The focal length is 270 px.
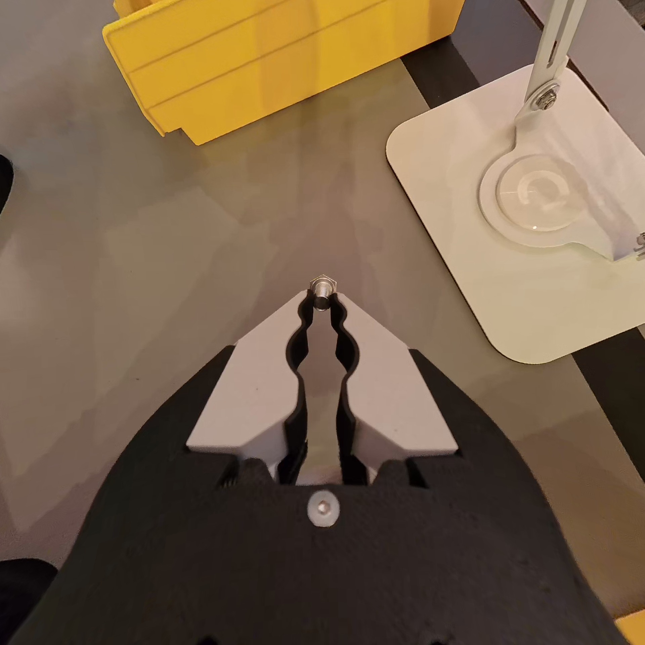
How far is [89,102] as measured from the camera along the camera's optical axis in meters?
0.302

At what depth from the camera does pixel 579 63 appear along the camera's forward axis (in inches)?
9.15

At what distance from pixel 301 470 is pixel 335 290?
0.465 ft

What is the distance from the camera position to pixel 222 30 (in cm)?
18.8

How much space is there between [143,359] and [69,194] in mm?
202

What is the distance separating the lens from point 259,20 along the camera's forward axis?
0.190m

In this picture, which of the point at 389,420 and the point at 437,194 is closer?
the point at 389,420

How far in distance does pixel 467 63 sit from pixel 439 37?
3.7 cm

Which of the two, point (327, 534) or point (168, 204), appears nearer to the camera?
point (327, 534)

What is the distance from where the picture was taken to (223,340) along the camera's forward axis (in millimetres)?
229

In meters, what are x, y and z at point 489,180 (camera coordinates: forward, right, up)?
(0.215, 0.133, 0.113)

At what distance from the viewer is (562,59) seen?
7.30 inches

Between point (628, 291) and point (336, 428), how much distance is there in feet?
0.753

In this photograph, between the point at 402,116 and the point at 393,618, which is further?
the point at 402,116

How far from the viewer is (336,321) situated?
0.407ft

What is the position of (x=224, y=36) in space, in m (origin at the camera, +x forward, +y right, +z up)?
(0.192, -0.069, 0.203)

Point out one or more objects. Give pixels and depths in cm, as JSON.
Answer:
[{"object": "dark strip", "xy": [443, 77], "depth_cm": 24.8}, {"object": "yellow bin", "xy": [265, 70], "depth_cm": 22.3}, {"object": "steel bolt", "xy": [320, 292], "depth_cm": 14.0}, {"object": "grey table", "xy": [174, 244], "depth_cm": 25.3}]

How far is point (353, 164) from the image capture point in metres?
0.243
